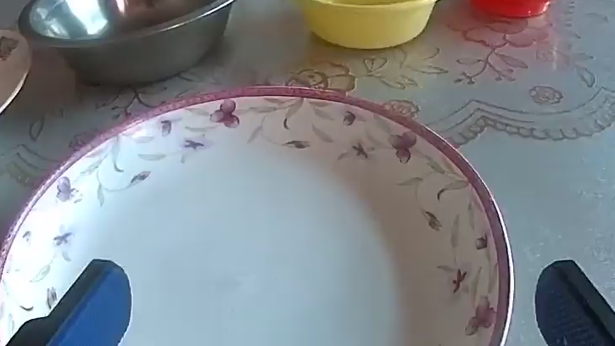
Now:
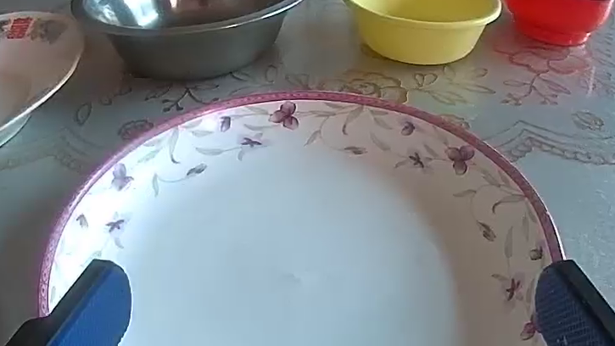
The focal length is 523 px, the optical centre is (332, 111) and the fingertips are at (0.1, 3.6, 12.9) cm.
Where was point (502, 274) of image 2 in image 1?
[448, 265]
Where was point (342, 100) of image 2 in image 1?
[282, 94]
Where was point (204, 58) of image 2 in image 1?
[150, 62]
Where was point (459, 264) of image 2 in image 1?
[403, 257]
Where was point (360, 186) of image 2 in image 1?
[302, 182]
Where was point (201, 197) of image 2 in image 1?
[145, 204]
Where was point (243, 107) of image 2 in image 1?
[184, 109]
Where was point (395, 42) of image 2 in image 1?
[343, 29]
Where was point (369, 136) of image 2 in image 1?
[311, 128]
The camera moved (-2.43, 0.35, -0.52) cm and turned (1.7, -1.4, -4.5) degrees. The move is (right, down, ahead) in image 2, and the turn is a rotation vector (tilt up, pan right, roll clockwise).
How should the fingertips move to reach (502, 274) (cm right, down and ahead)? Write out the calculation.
Match in image 1: (448, 265)
Lens distortion: too large to triangulate
Depth: about 19.8 cm
Right of the camera: about 6.9 cm
Down from the camera: about 6.6 cm
From the fingertips = (right, down, depth) - fingertips = (6.9, 6.6, 19.8) - (0.1, 3.6, 12.9) = (6.8, 3.0, 6.9) cm
Between the fingers? no
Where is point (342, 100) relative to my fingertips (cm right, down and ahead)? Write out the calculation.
Match in image 1: (282, 94)
Lens distortion: small
Corrected for the turn = (282, 94) rotated by (-1.7, 1.4, 4.5) degrees = (296, 106)
Parallax in x = 296 - 342 = -46 px
Pixels from centre = 296 - 332 = -36 px
Depth = (focal length * move right - pixels from centre * move ahead) / parallax = (523 * (-2.43) - (-36) * (-0.52)) / (-46) = (-1270.89 - 18.72) / (-46) = -1289.61 / (-46) = 28.0 cm
Right of the camera = (x - centre x) * depth / focal length = (342 - 332) * 28.0 / 523 = 0.5 cm
Down from the camera = (y - centre y) * depth / focal length = (100 - 111) * 28.0 / 523 = -0.6 cm
From the fingertips = (right, down, depth) - fingertips = (0.5, -0.6, 28.0) - (0.1, 3.6, 12.9) = (0.4, -4.2, 15.1) cm
Between the fingers? no
